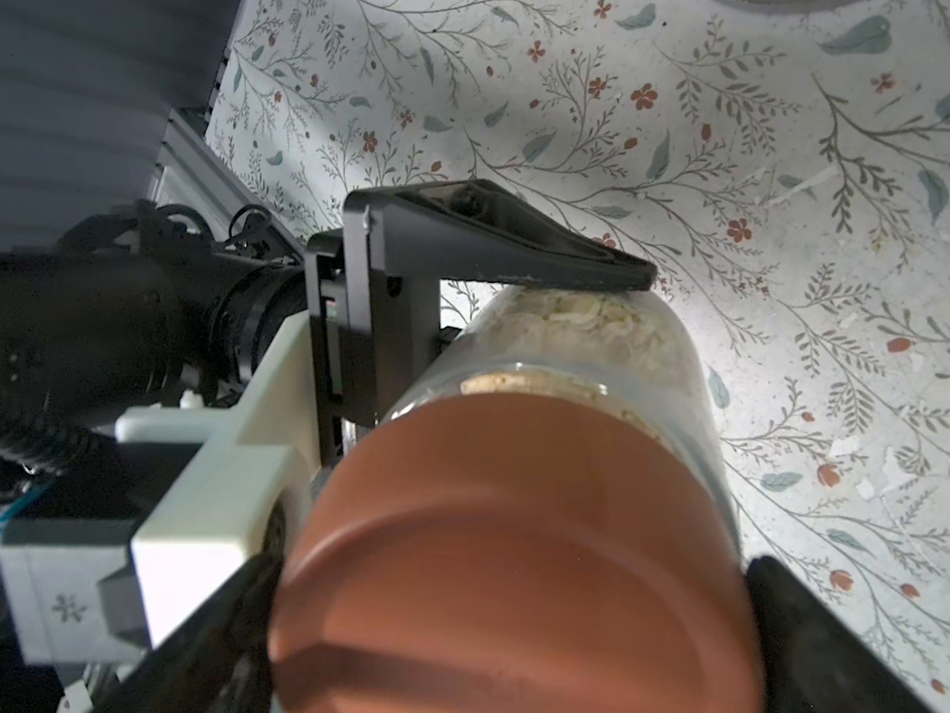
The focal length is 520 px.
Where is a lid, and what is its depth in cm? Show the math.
Pixel: (513, 606)
Edge pixels: (283, 577), (741, 577)
Size in pixels = 741 − 283 = 458 px
Actual size ≈ 7.0 cm
Distance from the camera = focal length × actual size / size in pixels = 520 × 7.0 / 458 = 7.9 cm
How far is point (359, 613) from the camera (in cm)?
7.7
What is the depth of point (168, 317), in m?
0.183
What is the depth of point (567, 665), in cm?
7.7
